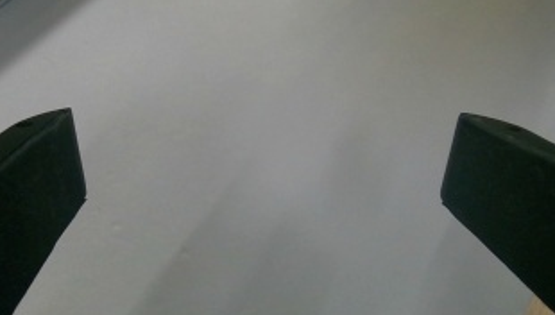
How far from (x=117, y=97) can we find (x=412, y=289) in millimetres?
136

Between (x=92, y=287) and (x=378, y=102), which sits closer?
(x=92, y=287)

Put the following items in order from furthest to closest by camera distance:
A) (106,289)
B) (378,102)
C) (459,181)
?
(378,102) > (106,289) > (459,181)

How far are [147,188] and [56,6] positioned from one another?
12.5 centimetres

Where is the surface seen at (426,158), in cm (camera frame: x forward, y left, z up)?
(14.9, -5.4, 0.0)

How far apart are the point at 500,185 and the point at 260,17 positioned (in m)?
0.142

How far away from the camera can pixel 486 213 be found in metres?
0.075

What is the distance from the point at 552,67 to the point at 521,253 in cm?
13.3

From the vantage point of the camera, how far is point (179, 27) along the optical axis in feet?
0.598

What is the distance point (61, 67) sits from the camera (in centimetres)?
17.3

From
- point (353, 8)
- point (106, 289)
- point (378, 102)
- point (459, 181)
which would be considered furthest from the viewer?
point (353, 8)

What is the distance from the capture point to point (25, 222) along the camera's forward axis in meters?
0.071

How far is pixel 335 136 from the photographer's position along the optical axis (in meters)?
0.154

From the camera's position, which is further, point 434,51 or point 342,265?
point 434,51

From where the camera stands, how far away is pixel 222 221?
5.47 inches

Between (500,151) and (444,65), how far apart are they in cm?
10.9

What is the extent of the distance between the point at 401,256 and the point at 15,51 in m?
0.197

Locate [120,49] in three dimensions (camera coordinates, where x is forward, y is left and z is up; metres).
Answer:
(0.177, 0.075, 0.052)

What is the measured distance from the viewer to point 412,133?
0.506 feet

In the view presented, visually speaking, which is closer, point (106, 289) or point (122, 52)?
point (106, 289)

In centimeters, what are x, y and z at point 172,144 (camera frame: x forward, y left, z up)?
(15.3, 4.2, 0.5)

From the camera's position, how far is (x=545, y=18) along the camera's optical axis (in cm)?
17.9

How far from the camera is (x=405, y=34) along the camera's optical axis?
0.579 feet
